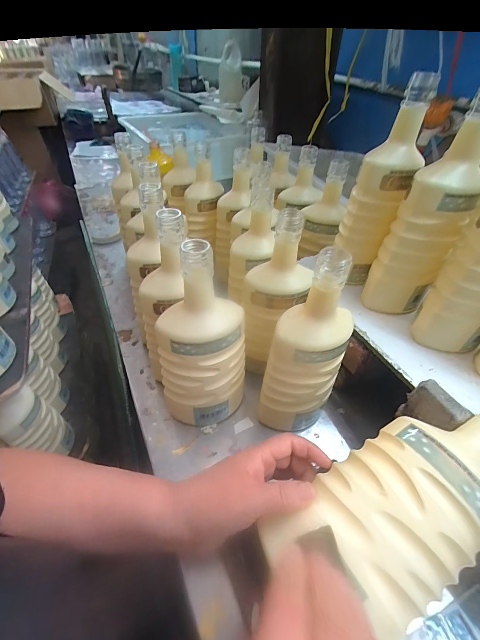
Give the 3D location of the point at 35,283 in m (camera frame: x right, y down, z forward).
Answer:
(-0.524, -0.094, 0.762)

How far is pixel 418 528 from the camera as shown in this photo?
21.1 cm

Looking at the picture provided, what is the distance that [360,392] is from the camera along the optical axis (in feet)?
1.495

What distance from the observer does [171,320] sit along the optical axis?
1.038 ft

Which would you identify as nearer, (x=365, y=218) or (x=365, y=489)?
(x=365, y=489)

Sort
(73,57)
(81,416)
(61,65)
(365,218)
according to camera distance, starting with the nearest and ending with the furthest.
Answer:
(365,218)
(81,416)
(73,57)
(61,65)

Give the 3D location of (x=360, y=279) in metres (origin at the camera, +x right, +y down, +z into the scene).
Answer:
(0.186, -0.062, 0.456)

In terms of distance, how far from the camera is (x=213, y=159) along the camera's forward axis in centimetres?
95.9

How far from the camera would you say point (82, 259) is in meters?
1.284

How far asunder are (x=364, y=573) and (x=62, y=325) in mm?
896

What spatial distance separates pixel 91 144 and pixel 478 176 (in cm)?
119.8

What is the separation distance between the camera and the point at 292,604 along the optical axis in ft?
0.494

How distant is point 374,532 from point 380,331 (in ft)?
0.800

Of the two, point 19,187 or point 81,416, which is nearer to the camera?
point 81,416

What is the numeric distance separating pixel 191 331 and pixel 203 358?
1.48 inches

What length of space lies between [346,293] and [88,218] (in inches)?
28.93

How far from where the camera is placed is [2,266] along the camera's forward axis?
1.898 feet

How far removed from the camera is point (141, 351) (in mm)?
512

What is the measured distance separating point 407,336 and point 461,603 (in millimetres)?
274

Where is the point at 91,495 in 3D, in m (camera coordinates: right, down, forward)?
(-0.131, 0.156, 0.263)

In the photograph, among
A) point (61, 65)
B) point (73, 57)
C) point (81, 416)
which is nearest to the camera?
point (81, 416)

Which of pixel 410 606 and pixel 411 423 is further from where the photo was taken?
pixel 411 423

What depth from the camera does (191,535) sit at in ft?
0.775
